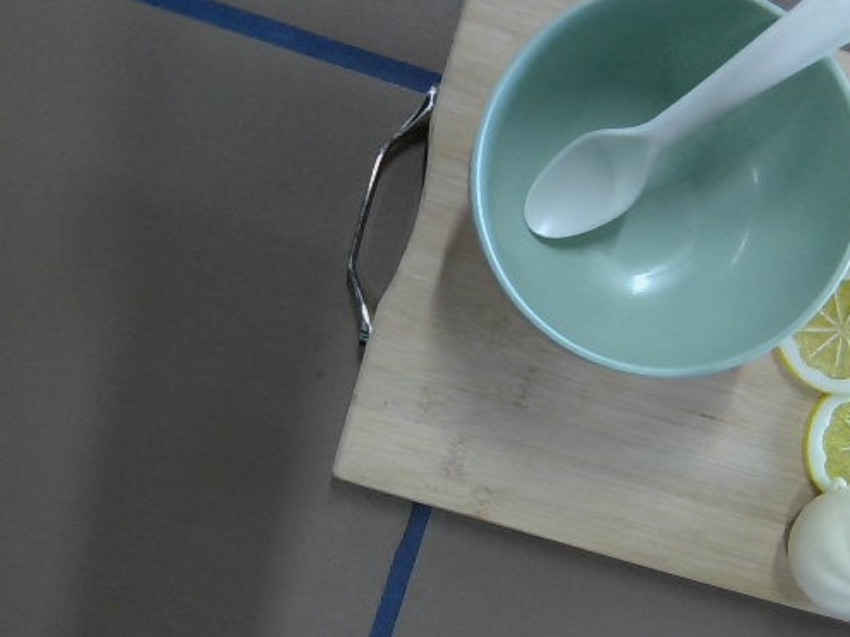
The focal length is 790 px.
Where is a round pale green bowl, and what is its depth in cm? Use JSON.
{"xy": [708, 265], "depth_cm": 32.0}
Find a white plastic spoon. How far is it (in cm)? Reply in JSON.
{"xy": [588, 188], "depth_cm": 31.1}
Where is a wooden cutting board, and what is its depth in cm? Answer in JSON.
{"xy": [469, 433], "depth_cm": 35.0}
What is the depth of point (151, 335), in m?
0.35
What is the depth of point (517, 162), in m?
0.30
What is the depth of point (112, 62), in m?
0.34
